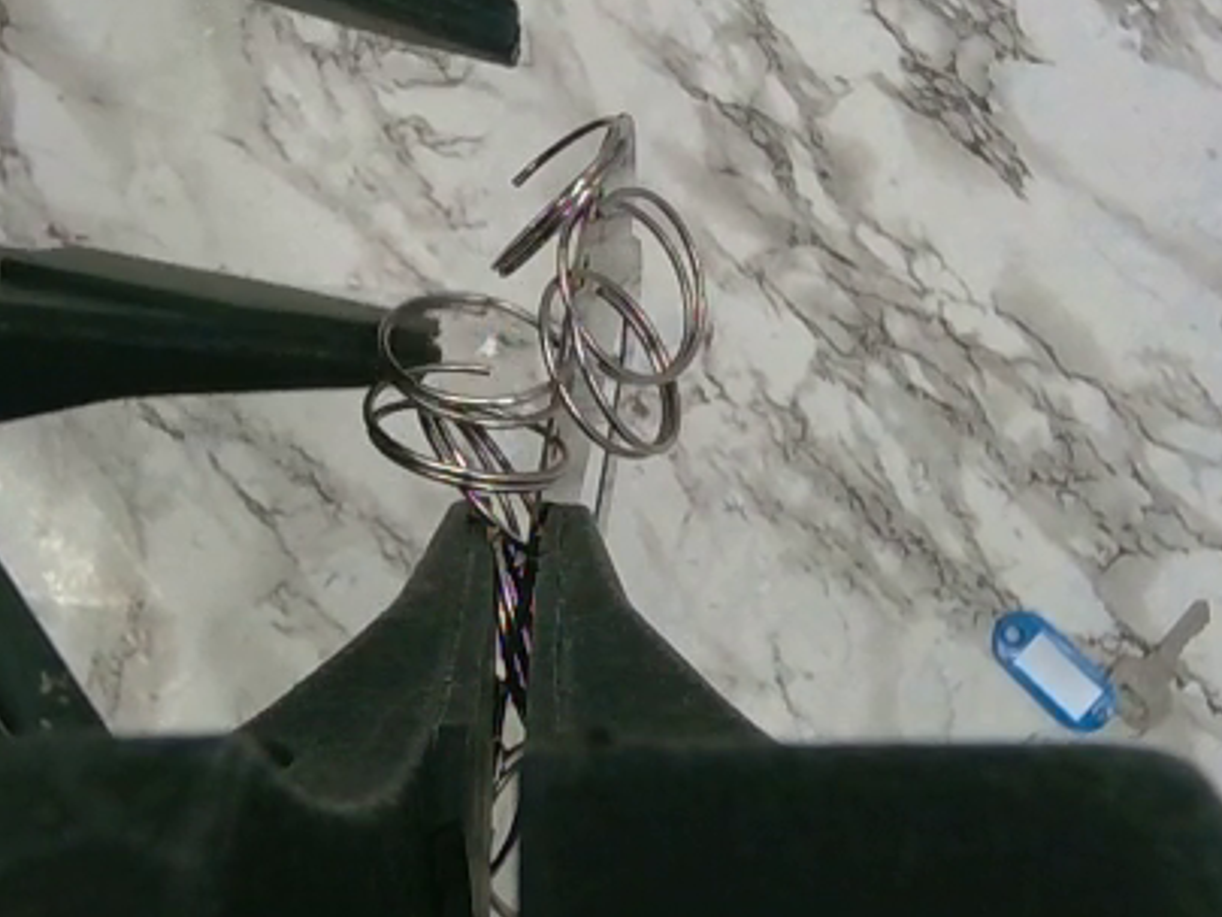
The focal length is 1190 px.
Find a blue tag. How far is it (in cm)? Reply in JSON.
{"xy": [1051, 670], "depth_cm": 41.4}
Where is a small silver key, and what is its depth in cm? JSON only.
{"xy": [1147, 679], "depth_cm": 41.9}
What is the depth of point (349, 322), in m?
0.138
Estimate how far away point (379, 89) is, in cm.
43.4
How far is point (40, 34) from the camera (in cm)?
42.7
